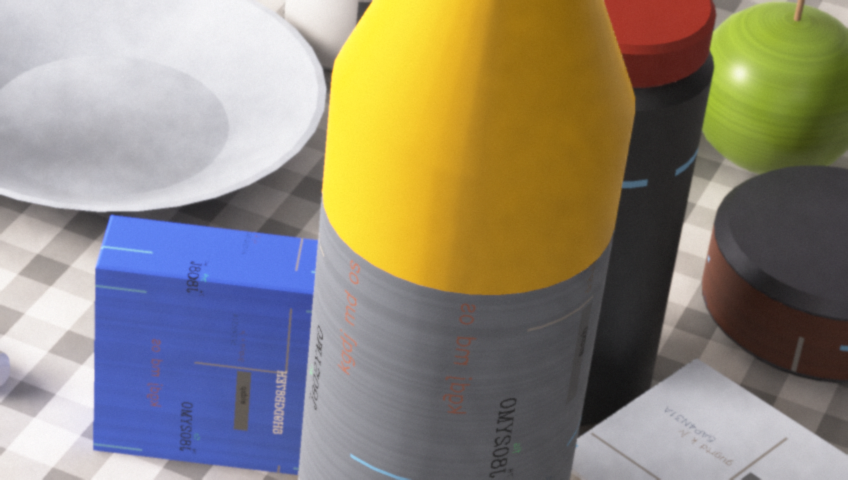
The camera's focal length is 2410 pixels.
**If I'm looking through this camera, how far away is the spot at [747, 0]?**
Approx. 100.5 cm

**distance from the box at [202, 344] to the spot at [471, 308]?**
Approx. 15.0 cm

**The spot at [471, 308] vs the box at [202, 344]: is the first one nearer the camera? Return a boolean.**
True

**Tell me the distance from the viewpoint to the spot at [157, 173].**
Approx. 86.5 cm

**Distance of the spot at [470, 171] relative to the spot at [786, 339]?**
Approx. 26.1 cm

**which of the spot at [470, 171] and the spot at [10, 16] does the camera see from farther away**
The spot at [10, 16]

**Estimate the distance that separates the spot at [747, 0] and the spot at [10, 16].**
Approx. 30.6 cm

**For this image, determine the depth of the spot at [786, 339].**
Approx. 80.3 cm

